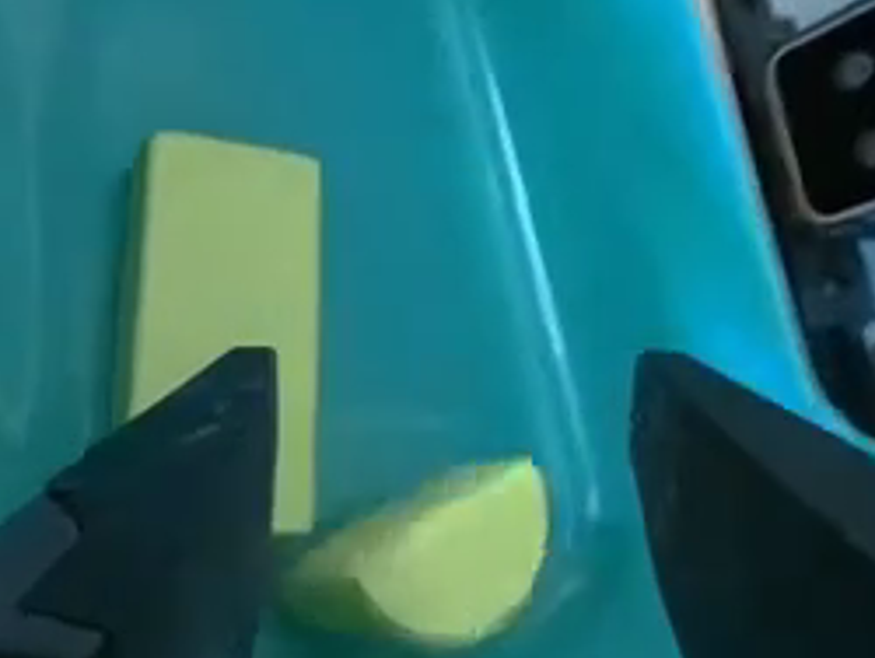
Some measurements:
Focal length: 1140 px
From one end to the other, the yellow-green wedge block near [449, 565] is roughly 3.8 cm.
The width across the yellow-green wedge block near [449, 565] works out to 2.3 cm.
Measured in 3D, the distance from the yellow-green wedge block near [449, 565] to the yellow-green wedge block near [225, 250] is 5.8 cm.
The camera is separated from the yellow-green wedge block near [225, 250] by 17.7 cm.
